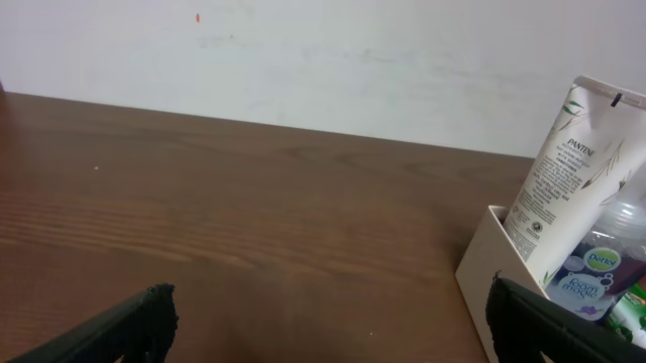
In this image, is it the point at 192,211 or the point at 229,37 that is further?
the point at 229,37

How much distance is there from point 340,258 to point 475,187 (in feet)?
0.953

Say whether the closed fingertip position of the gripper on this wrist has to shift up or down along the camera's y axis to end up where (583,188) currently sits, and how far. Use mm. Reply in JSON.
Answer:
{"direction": "up", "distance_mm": 30}

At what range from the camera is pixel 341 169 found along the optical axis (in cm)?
50.8

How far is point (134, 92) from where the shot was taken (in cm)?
59.5

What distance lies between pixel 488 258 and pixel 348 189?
217 mm

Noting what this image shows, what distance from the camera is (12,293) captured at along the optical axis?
26.4 cm

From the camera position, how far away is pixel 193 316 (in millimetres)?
269

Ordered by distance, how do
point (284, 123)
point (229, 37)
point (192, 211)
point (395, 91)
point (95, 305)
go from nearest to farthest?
point (95, 305) < point (192, 211) < point (229, 37) < point (395, 91) < point (284, 123)

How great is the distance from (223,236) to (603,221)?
1.128ft

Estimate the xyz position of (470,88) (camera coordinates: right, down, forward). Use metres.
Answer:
(0.255, -0.167, 0.576)

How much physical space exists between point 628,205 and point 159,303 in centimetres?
32.1

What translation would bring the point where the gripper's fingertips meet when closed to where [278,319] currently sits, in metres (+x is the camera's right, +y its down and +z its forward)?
(-0.040, 0.082, 0.182)

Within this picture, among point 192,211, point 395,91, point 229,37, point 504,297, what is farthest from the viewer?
point 395,91

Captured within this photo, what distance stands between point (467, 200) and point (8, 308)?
0.514 m

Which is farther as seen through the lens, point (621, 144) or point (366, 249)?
point (366, 249)

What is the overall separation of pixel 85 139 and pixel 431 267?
1.706 feet

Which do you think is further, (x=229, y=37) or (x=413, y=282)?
(x=229, y=37)

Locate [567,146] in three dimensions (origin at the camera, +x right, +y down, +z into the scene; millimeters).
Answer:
(174, -26, 234)

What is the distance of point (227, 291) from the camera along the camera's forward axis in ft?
0.967

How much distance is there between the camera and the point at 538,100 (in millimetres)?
586

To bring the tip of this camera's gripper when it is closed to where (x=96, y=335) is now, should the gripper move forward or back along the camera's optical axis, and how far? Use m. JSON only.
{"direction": "back", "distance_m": 0.031}

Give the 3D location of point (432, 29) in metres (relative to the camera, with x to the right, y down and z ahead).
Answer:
(0.172, -0.248, 0.528)

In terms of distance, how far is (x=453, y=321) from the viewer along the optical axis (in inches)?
11.78

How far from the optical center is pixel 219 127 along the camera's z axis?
584 mm

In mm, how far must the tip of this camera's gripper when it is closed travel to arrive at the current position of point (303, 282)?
229

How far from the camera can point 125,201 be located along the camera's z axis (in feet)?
1.247
